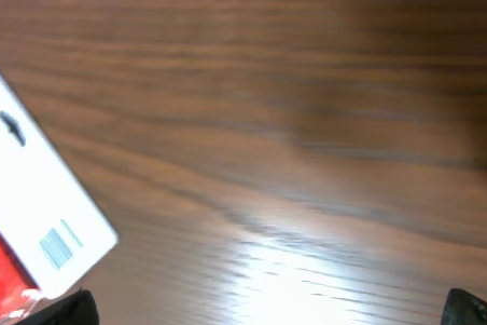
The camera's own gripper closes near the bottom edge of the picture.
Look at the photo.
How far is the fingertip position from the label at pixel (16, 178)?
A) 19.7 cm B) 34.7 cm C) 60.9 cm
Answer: A
